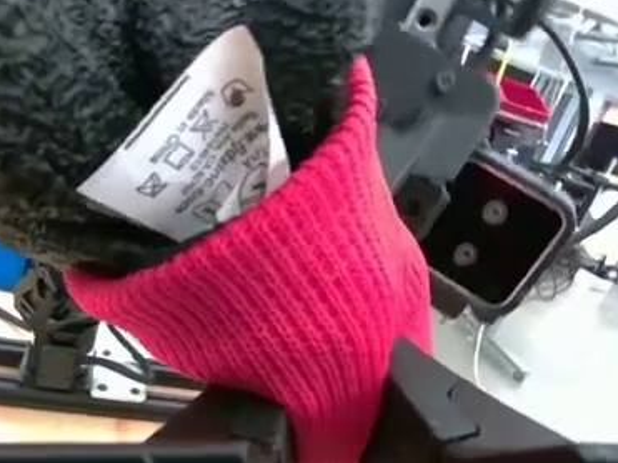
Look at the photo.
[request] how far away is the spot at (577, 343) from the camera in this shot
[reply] 3.515 m
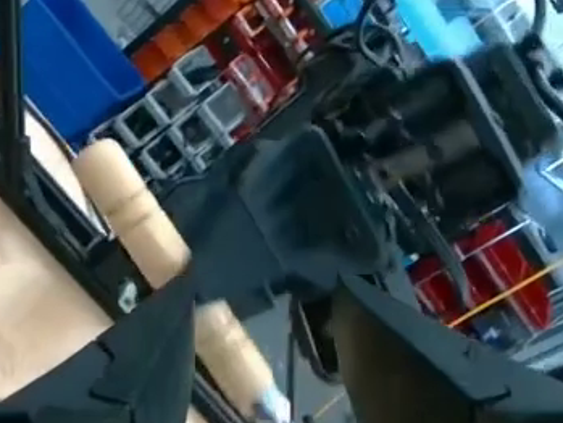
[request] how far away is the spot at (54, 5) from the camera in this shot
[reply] 2.206 m
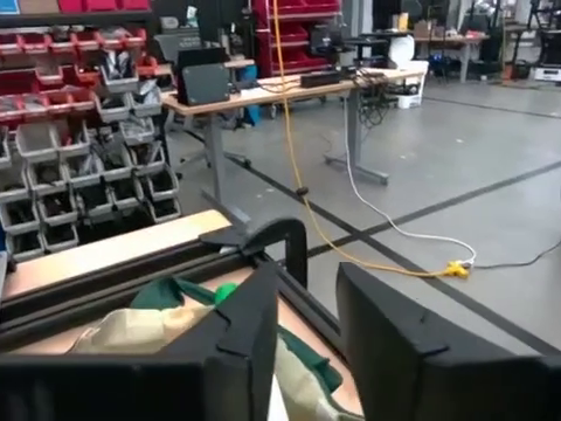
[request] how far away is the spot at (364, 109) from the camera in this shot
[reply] 2.862 m
